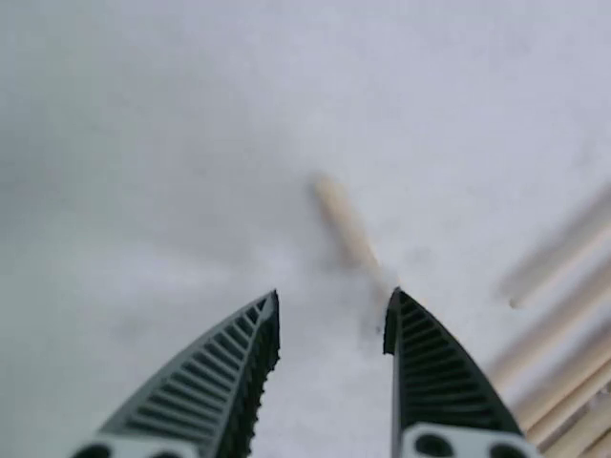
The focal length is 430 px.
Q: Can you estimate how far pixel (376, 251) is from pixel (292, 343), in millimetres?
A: roughly 45 mm
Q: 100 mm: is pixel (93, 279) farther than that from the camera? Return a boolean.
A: True
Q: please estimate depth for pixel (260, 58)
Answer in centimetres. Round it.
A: 11 cm, roughly.
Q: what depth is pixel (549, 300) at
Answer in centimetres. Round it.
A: Around 14 cm.
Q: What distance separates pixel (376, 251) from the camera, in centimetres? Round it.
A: About 13 cm.
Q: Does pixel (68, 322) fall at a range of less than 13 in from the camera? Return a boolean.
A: True
